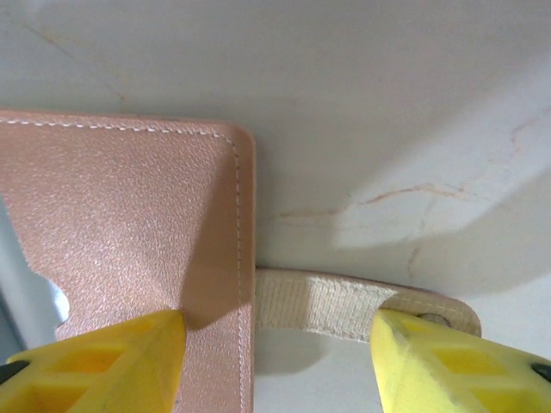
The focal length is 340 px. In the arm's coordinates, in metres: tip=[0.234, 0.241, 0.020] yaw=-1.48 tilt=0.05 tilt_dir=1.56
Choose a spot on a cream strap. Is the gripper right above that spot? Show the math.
Cream strap: pixel (327, 305)
Spot straight below the gripper: (279, 312)
Gap right in the image ≈ 0.014 m
Gap up in the image ≈ 0.004 m
Image right, in the arm's axes = (cos(yaw), sin(yaw)) = (cos(-1.48), sin(-1.48)) = (0.091, -0.996)
Image up, in the arm's axes = (-sin(yaw), cos(yaw)) = (0.996, 0.091)
Move = gap right * image right + gap up * image up = 0.014 * (0.091, -0.996) + 0.004 * (0.996, 0.091) = (0.005, -0.014) m
Goal = tip + move = (0.234, 0.241) + (0.005, -0.014) = (0.239, 0.227) m
Distance to move = sqrt(0.005^2 + (-0.014)^2) = 0.015 m
Lined up (within 0.02 m)? 0.015 < 0.02, so yes
